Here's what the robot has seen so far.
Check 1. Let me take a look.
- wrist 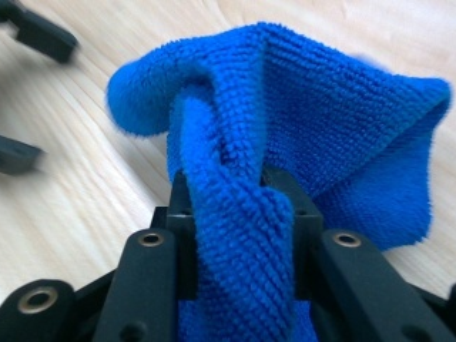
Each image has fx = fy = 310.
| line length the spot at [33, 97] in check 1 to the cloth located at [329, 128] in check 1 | 201 mm |
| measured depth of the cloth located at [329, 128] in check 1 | 100 mm |
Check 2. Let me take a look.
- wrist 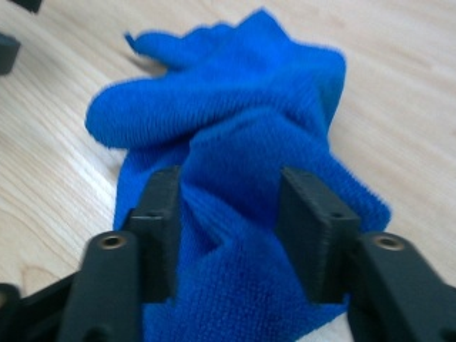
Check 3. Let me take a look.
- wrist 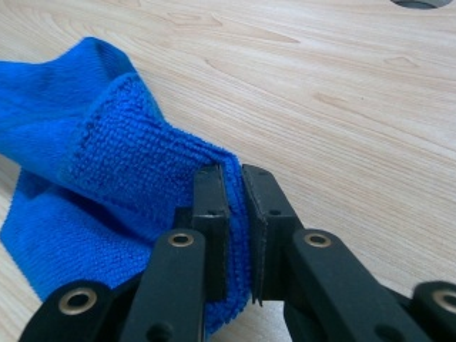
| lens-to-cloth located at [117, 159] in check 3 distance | 108 mm |
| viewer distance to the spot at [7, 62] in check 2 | 147 mm |
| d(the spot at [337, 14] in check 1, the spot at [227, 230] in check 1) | 224 mm |
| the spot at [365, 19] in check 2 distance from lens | 268 mm |
